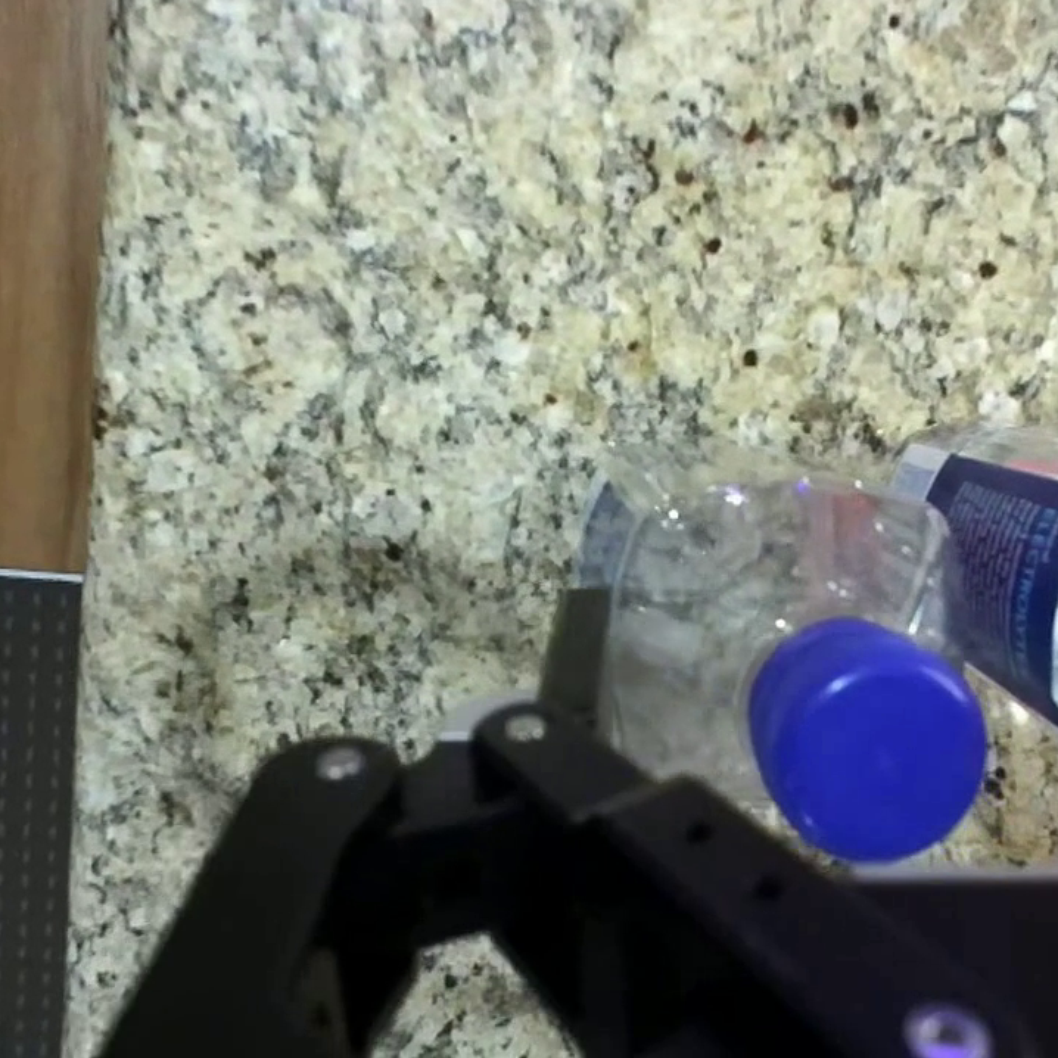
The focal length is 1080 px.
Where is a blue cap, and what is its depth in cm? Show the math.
Location: (861, 702)
Opposite edges: (812, 625), (924, 848)
Apparent size = sqrt((924 - 812)**2 + (848 - 625)**2) = 250 px
Physical size ~ 3.3 cm
Depth = focal length * physical size / apparent size = 1080 * 3.3 / 250 = 14.3 cm
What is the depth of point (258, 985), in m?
0.081
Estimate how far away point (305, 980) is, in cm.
8.2
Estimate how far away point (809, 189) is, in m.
0.305
